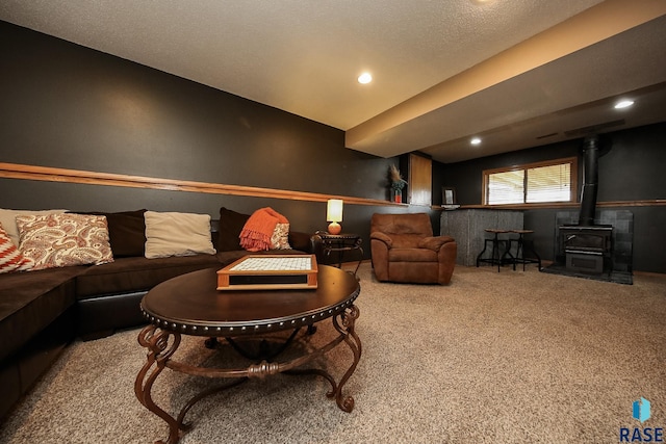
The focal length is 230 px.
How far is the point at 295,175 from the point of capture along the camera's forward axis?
3229mm

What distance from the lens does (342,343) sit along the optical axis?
1.41 meters

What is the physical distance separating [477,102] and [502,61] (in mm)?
394

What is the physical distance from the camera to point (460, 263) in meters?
4.11

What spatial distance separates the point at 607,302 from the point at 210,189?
4170 millimetres

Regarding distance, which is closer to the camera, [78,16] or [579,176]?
[78,16]

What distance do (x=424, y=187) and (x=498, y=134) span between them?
5.02ft

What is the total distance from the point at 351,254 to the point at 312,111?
2.22 meters

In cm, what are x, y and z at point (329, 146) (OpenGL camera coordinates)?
(-6, 119, -358)

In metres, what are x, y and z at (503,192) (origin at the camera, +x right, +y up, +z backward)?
(3.62, 0.62, -4.88)

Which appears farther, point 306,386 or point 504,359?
point 504,359

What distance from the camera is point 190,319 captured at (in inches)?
27.2

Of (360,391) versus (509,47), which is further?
(509,47)

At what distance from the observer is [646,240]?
3357 millimetres

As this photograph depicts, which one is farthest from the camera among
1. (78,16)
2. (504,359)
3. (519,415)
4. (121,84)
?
(121,84)

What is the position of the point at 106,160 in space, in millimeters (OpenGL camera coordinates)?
(-2063, 560, -2090)

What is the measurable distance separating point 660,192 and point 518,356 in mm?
4308

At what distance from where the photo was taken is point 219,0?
5.14 feet

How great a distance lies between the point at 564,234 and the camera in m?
3.63

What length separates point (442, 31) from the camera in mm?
1779

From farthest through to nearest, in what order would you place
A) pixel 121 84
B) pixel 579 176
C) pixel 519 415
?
1. pixel 579 176
2. pixel 121 84
3. pixel 519 415

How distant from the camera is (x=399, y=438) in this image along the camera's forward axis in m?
0.80

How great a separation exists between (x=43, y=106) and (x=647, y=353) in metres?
4.56
